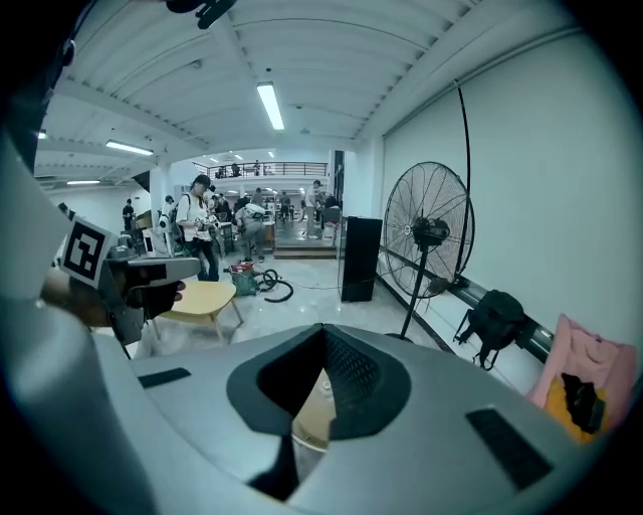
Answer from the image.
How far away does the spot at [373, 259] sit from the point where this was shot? I'd say 178.0 cm.
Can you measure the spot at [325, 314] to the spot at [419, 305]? roughly 110.4 cm
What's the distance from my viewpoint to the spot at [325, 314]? The camera is 171.2 cm from the spot at [325, 314].
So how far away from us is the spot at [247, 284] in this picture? Maybe 192.6 cm.
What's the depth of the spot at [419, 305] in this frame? Roughly 154.1 cm from the viewpoint.
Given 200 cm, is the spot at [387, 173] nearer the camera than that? No.
